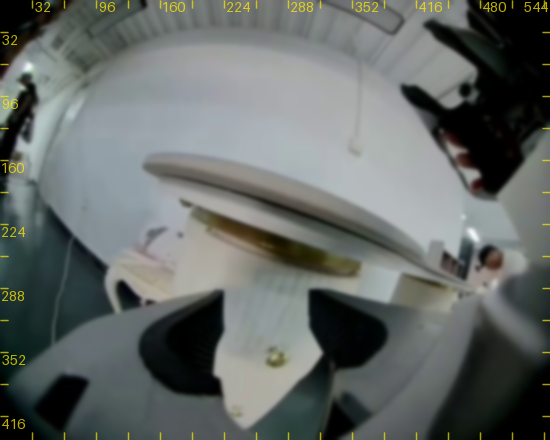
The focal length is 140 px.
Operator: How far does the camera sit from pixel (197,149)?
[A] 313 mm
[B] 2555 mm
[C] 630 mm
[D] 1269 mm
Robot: [C] 630 mm
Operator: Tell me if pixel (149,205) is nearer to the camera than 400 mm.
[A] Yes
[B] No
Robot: [B] No
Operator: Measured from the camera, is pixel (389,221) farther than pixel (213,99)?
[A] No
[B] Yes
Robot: [B] Yes
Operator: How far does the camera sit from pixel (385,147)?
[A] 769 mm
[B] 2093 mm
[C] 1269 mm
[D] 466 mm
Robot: [A] 769 mm
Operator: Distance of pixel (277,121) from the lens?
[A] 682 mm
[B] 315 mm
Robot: [A] 682 mm
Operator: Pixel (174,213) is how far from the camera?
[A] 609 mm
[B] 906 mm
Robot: [A] 609 mm
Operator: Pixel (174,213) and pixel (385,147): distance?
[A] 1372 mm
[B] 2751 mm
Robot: [A] 1372 mm
